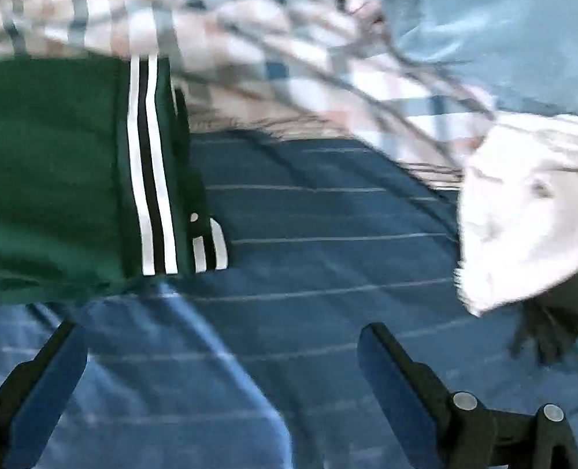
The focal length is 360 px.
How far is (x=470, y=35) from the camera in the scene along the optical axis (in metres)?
0.414

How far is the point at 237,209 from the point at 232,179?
35 mm

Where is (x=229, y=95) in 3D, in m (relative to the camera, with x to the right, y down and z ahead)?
(-0.068, -0.168, 0.400)

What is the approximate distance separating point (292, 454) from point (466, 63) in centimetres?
55.9

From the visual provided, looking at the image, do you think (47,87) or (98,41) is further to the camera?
(98,41)

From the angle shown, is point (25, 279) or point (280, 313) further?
point (280, 313)

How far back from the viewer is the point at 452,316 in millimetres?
412

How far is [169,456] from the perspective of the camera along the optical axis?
0.249 m

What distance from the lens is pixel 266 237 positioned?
1.189 ft

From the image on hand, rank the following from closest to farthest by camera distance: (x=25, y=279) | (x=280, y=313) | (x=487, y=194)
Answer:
(x=25, y=279) → (x=280, y=313) → (x=487, y=194)

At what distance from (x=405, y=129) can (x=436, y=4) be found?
0.714 ft

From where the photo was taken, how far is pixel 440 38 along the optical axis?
44.6 cm

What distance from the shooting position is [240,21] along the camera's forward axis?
0.401m

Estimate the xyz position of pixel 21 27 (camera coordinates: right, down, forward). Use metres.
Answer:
(-0.381, -0.313, 0.340)

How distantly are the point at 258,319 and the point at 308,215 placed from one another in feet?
0.422

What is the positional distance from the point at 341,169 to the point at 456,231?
0.629 ft

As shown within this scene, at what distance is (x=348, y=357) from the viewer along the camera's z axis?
344 millimetres

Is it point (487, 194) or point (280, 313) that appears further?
point (487, 194)

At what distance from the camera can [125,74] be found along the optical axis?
29.0 centimetres

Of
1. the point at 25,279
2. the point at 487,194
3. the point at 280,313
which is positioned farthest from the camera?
the point at 487,194

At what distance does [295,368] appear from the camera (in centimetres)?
31.9

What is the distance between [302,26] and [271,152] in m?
0.191

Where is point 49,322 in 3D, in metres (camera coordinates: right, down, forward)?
(-0.227, 0.087, 0.276)
